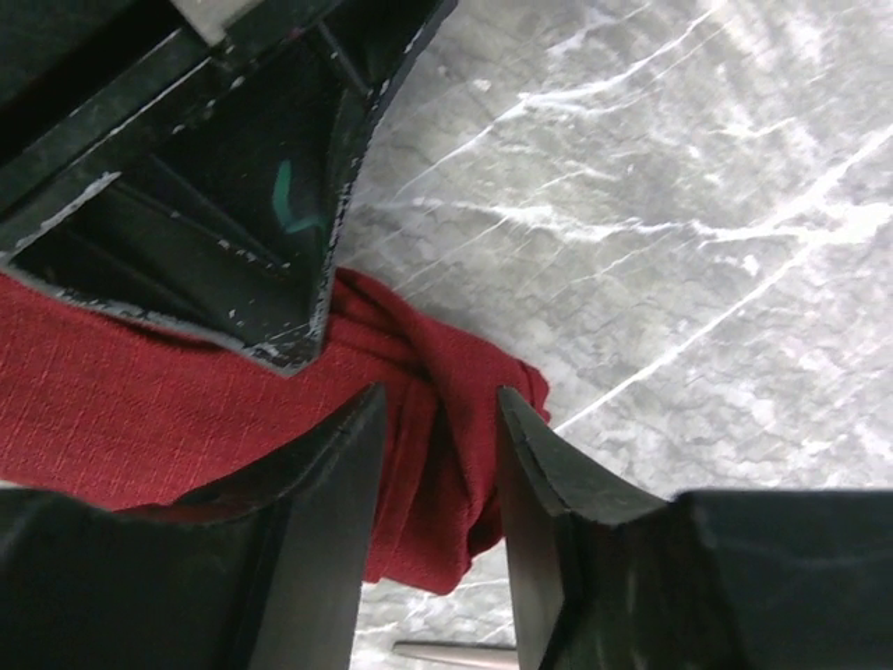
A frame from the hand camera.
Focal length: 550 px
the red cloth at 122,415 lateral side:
left
